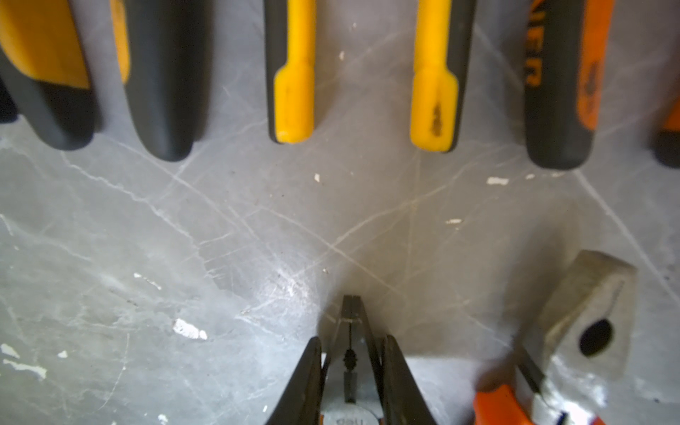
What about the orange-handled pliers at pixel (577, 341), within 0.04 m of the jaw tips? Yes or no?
No.

